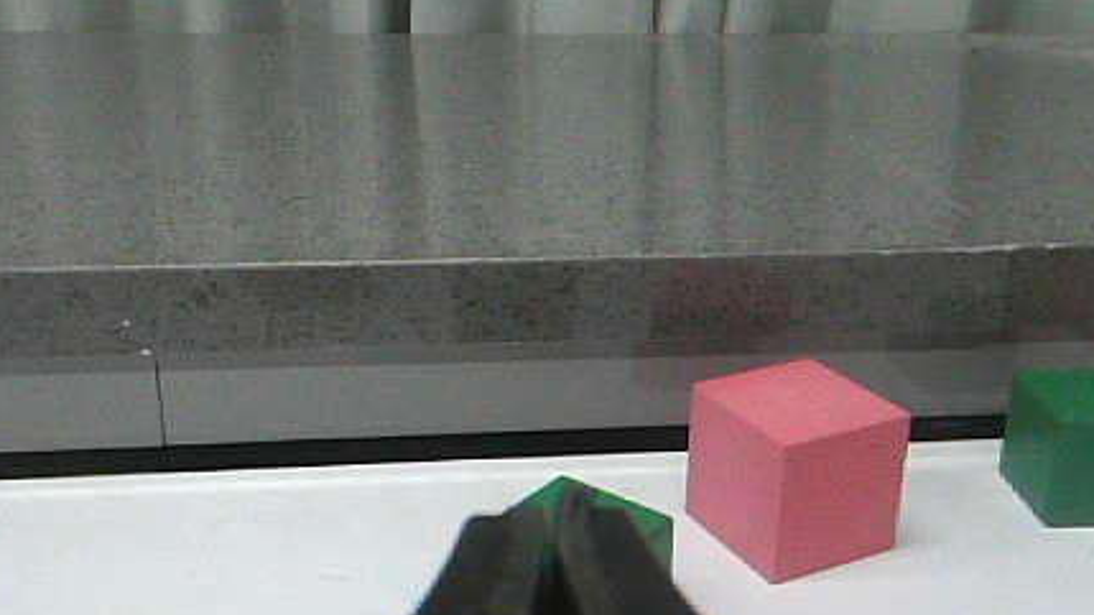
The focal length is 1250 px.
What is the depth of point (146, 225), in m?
0.56
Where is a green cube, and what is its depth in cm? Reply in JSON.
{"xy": [1090, 442], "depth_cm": 49.0}
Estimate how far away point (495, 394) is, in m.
0.55
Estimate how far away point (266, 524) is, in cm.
50.6
